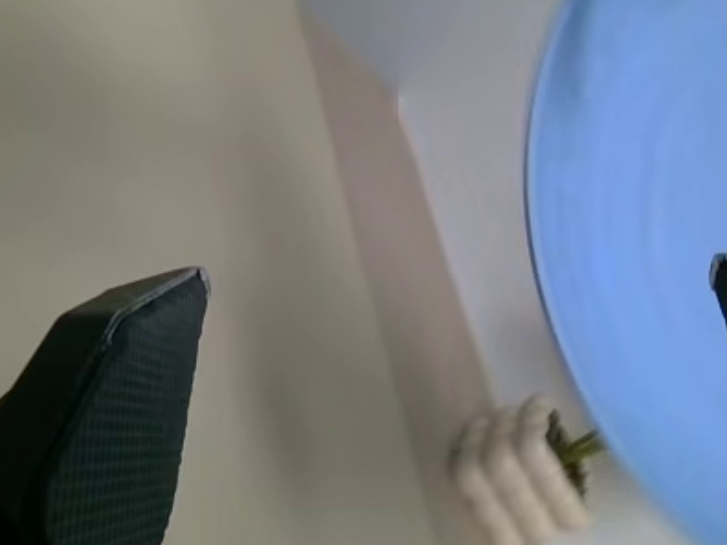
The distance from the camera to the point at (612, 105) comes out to 18.4 cm.
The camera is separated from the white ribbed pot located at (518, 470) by 53.7 cm.
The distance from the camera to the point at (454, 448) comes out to 57.0 cm.
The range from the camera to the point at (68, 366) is 6.9 cm.
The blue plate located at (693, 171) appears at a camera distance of 19.0 cm.
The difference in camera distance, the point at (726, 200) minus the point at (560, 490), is -34.6 cm.
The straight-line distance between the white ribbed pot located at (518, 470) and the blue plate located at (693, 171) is 38.8 cm.
